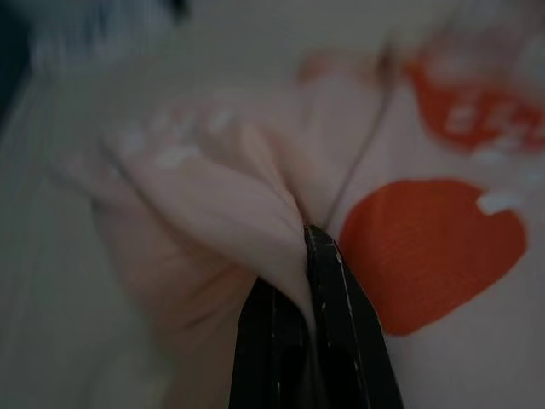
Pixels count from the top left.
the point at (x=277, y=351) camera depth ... 0.067 meters
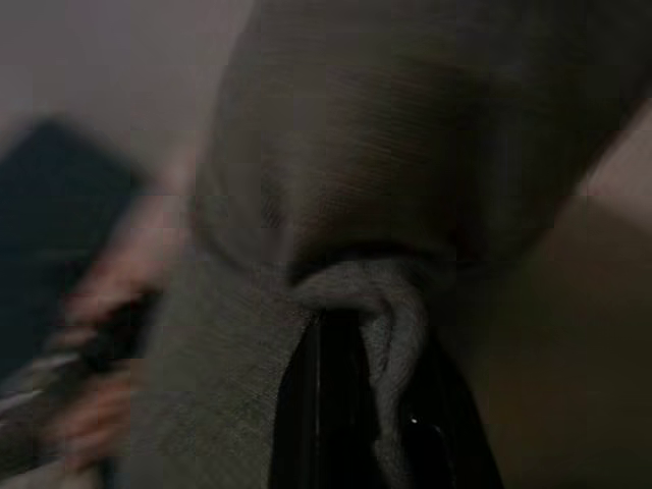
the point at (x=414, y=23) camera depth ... 0.071 meters
